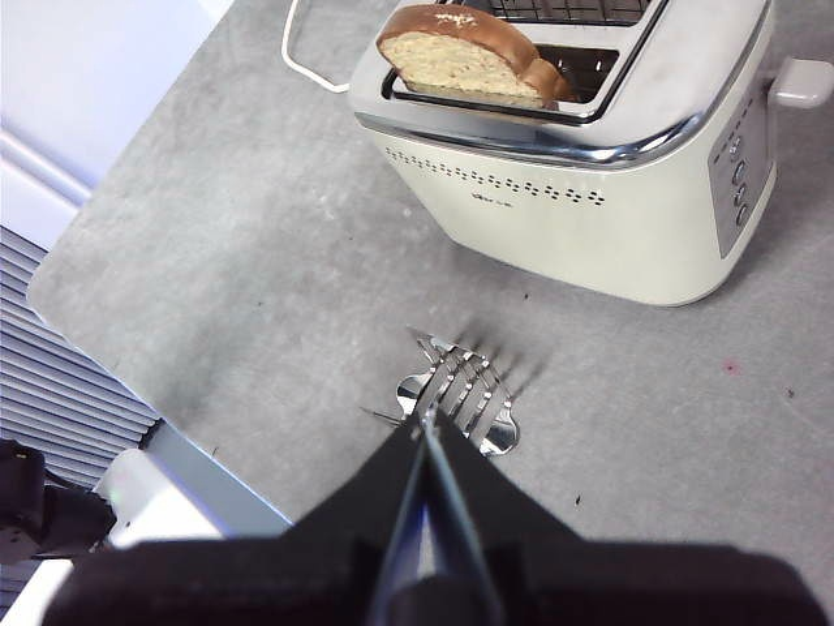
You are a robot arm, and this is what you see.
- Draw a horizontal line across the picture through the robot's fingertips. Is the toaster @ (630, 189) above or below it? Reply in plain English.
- In the picture, the toaster @ (630, 189) is above the robot's fingertips.
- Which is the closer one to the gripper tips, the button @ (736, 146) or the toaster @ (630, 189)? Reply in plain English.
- closer: the toaster
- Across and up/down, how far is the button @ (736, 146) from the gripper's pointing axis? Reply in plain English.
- The alignment correction needed for the button @ (736, 146) in the gripper's own frame is 164 mm right and 40 mm up.
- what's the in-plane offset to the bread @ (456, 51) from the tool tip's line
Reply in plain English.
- Shift it 15 mm right and 87 mm up.
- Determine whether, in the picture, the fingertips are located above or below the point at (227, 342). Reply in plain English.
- The fingertips appear below the point at (227, 342) in the picture.
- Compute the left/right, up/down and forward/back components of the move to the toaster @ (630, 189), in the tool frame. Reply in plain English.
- It's 103 mm right, 21 mm up and 198 mm forward.
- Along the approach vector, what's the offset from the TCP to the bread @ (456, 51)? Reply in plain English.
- Around 241 mm to go.
